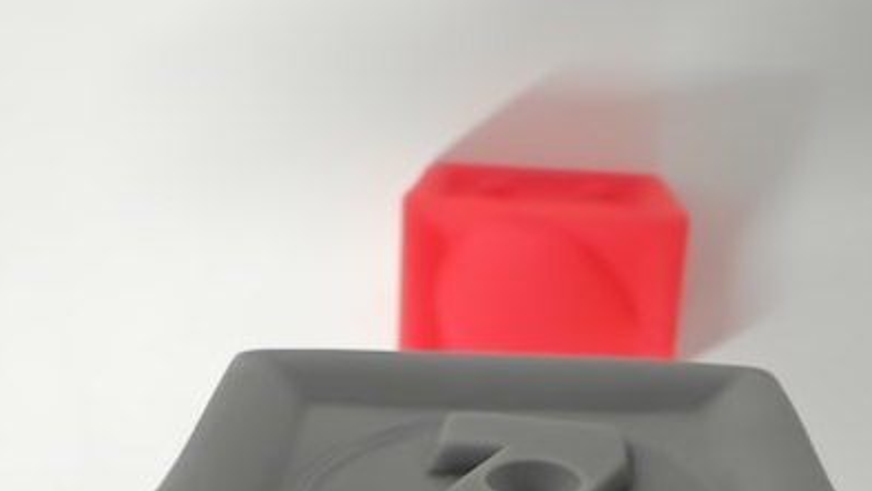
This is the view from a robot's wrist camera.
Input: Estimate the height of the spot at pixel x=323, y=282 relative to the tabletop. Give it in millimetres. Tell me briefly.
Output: Measured up from the tabletop, the spot at pixel x=323, y=282 is at 0 mm.
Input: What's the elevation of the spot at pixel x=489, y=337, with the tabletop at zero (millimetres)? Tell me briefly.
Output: The spot at pixel x=489, y=337 is 51 mm above the tabletop.
